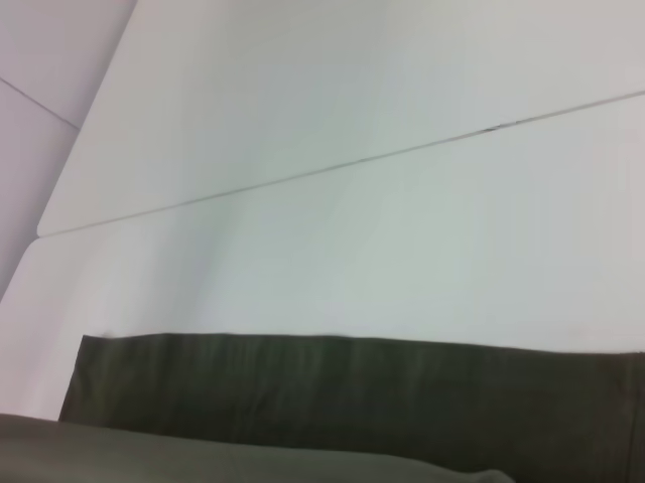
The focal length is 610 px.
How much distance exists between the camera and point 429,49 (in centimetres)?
51.2

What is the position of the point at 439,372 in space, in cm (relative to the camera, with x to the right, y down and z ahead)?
(6.5, 7.6, 35.9)

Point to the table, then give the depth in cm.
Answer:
(353, 231), 46.6 cm

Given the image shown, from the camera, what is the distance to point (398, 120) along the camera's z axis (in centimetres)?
49.5

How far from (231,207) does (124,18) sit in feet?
2.15

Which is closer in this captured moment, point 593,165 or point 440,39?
point 593,165

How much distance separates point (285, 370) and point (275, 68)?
36.2 centimetres

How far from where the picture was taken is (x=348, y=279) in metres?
0.45

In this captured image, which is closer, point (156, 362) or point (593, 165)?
point (593, 165)

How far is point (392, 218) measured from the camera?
1.464 ft

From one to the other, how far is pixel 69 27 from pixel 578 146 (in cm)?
89.4

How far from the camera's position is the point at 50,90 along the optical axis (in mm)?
969

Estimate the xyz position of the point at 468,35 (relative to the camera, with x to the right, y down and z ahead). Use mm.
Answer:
(111, -166, 491)

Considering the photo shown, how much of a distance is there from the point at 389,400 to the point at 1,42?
0.85m

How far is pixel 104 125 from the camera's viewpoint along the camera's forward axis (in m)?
0.92

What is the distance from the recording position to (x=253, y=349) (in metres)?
0.47

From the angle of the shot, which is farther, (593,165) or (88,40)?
(88,40)

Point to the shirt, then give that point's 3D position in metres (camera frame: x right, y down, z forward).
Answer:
(353, 392), at (0.016, 0.096, 0.391)

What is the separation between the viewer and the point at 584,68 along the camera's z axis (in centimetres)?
40.2
